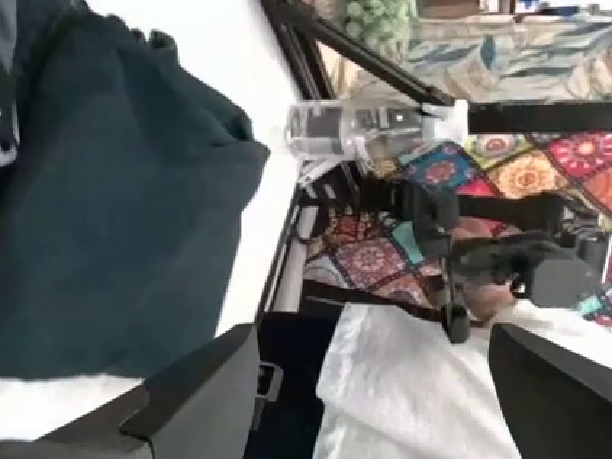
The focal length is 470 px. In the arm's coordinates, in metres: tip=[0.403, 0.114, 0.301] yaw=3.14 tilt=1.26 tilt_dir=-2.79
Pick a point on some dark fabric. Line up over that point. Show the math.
Dark fabric: at (102, 128)
Where the gripper would land: left of the image
Gap right in the image ≈ 0.139 m
Gap up in the image ≈ 0.109 m
Image right, in the arm's axes = (cos(yaw), sin(yaw)) = (cos(3.14), sin(3.14)) = (-1.000, 0.002)
Image up, in the arm's axes = (-sin(yaw), cos(yaw)) = (-0.002, -1.000)
Move = gap right · image right + gap up · image up = 0.139 · (-1.000, 0.002) + 0.109 · (-0.002, -1.000) = (-0.139, -0.109) m
Goal = tip + move = (0.403, 0.114) + (-0.139, -0.109) = (0.264, 0.005) m
Length of the move = √((-0.139)² + (-0.109)²) = 0.177 m
Lined up before moving (within 0.02 m)? 0.177 ≥ 0.02, so no
